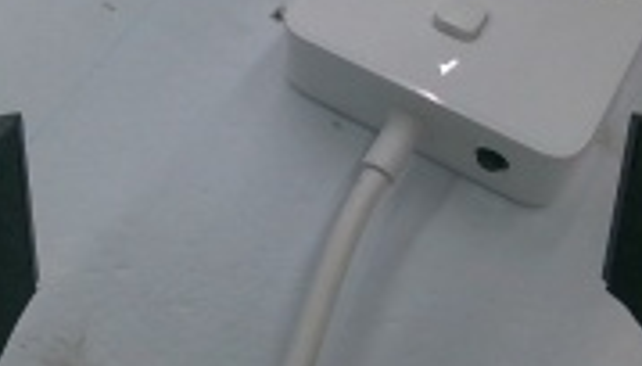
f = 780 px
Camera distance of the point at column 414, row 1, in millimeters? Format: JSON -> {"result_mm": 212}
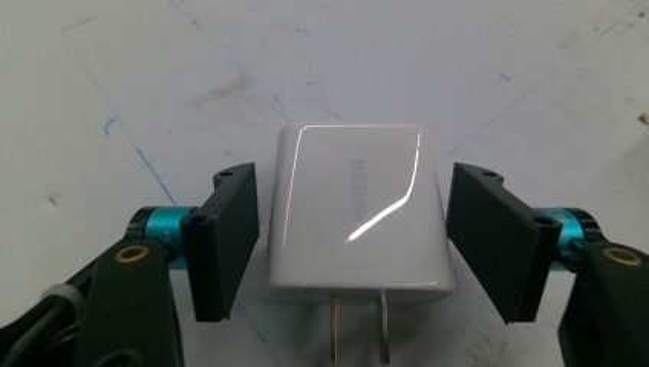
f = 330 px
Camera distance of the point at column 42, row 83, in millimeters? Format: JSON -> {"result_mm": 139}
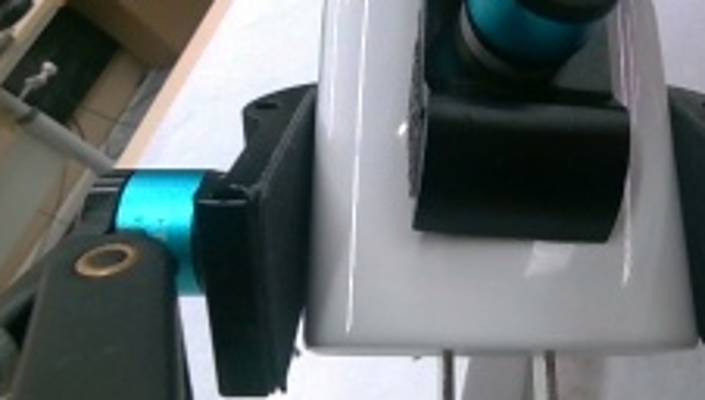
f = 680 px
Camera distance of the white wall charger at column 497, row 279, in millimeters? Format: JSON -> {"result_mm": 86}
